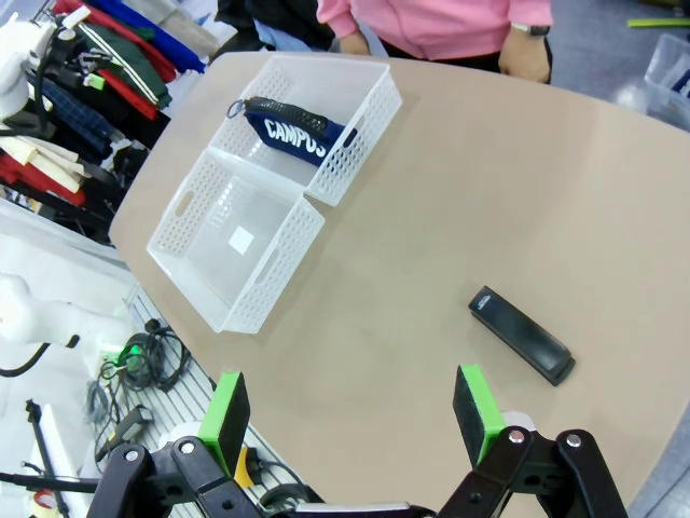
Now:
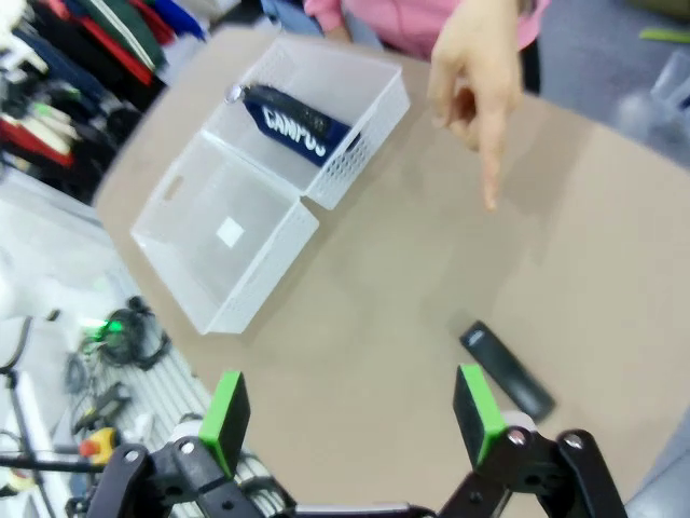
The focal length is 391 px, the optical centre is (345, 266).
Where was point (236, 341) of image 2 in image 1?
[251, 342]
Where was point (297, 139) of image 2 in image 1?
[297, 144]
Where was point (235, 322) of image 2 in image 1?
[249, 321]
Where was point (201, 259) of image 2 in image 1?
[213, 269]
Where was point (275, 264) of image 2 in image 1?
[284, 261]
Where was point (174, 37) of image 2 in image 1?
[175, 73]
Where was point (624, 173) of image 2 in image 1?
[614, 133]
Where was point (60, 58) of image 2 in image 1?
[66, 97]
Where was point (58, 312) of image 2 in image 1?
[78, 338]
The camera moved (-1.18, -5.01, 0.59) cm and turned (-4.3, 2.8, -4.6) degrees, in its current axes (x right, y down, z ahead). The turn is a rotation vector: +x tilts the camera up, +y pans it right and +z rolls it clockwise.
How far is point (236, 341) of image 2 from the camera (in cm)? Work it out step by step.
Match in image 1: (251, 342)
Lens distortion: small
With the camera's turn undone = (251, 342) rotated by (4.3, -2.8, 4.6) degrees = (227, 304)
Parallax in y = 304 − 341 = -37 px
Pixels from centre = 304 − 266 = 38 px
Depth = (focal length × move down − pixels from centre × move ahead) ÷ parallax = (391 × (-5.01) − 38 × 0.59) ÷ (-37) = (-1958.91 − 22.42) ÷ (-37) = -1981.33 ÷ (-37) = 53.5 cm
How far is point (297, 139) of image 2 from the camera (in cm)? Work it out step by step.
Match in image 1: (297, 144)
Lens distortion: small
With the camera's turn undone = (297, 144) rotated by (4.3, -2.8, 4.6) degrees = (287, 106)
Parallax in y = 106 − 139 = -33 px
Pixels from centre = 106 − 266 = -160 px
Depth = (focal length × move down − pixels from centre × move ahead) ÷ parallax = (391 × (-5.01) − (-160) × 0.59) ÷ (-33) = (-1958.91 − (-94.4)) ÷ (-33) = -1864.51 ÷ (-33) = 56.5 cm
